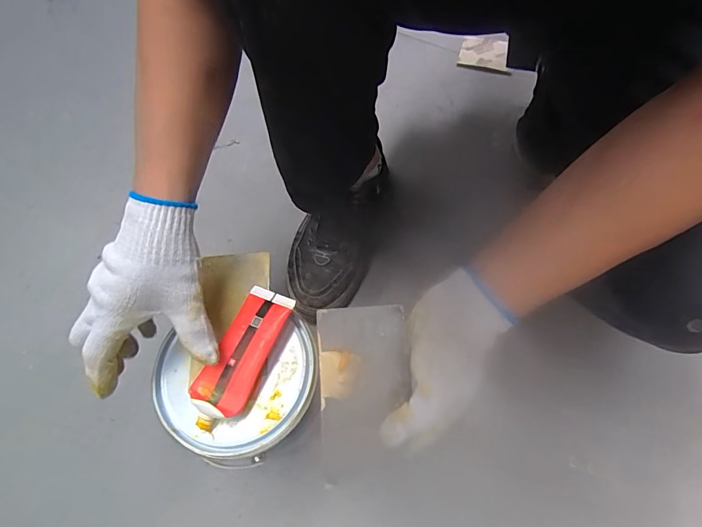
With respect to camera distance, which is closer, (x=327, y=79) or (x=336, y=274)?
(x=327, y=79)

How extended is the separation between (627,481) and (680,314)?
0.900ft

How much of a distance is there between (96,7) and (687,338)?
126.7 cm

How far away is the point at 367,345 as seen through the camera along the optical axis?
1.099 feet

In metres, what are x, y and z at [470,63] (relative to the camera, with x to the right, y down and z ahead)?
(0.223, -0.373, 0.762)

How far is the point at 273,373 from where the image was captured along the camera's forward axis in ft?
1.264

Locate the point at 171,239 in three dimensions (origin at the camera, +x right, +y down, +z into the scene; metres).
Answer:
(-0.144, -0.020, 0.328)

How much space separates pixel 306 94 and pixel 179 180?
0.144m

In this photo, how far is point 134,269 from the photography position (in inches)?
12.68

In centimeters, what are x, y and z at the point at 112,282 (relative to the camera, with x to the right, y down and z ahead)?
(-19.0, 1.5, 32.6)

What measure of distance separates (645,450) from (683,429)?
55mm

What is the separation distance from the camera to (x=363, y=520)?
0.472m

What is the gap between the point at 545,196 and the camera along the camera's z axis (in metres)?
0.318

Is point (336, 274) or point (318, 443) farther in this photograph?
point (336, 274)

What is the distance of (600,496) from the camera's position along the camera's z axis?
0.463 meters

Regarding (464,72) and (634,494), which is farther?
(464,72)

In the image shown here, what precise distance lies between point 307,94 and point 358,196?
0.571 feet

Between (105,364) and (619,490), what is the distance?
0.552m

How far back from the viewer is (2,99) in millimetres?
1043

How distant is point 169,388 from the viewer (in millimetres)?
384

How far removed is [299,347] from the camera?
15.35 inches

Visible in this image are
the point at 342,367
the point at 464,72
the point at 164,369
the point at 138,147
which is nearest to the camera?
the point at 342,367

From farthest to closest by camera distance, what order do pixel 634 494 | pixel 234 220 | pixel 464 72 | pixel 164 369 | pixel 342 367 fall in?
pixel 464 72 > pixel 234 220 > pixel 634 494 > pixel 164 369 > pixel 342 367
